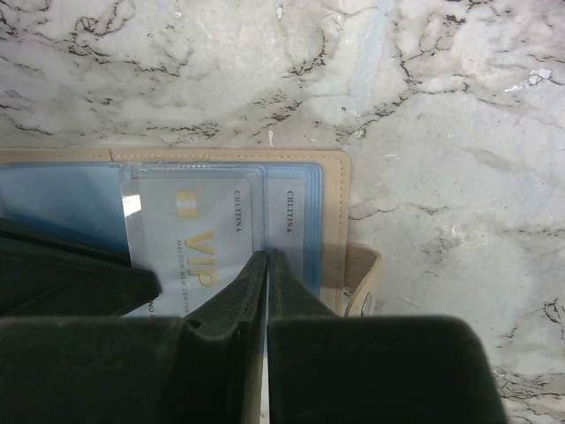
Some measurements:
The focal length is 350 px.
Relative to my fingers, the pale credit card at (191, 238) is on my left.
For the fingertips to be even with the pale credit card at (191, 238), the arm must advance 1 centimetre.
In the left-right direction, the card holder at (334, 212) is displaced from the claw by 3 centimetres right.
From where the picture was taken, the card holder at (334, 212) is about 15 centimetres away.
